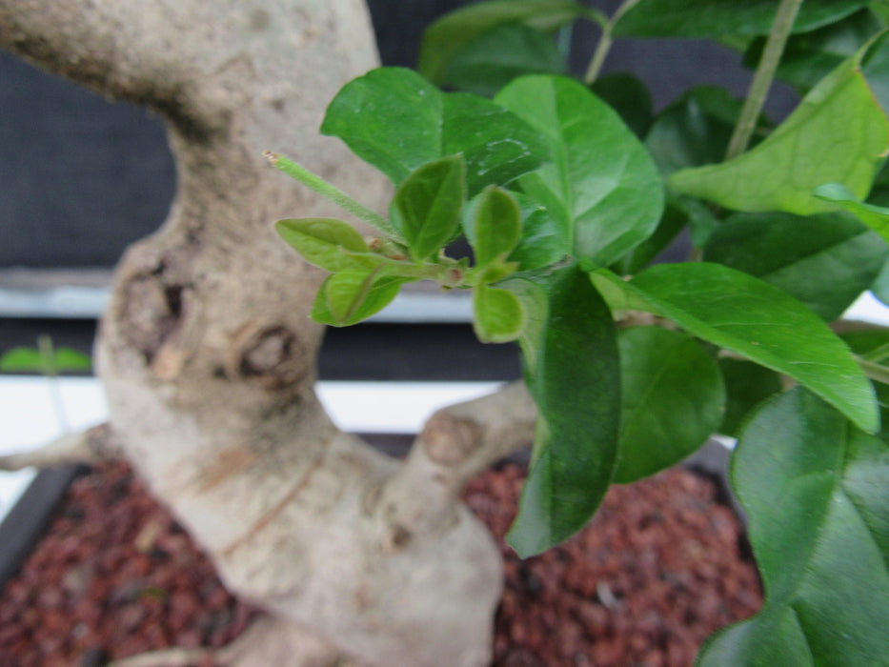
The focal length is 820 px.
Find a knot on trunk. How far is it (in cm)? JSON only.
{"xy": [267, 355], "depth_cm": 16.8}
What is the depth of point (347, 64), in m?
0.145
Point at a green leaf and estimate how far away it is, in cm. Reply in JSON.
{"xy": [567, 406], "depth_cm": 9.1}
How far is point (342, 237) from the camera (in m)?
0.081
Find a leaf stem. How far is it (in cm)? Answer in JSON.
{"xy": [333, 193], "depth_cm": 8.0}
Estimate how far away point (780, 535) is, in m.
0.093
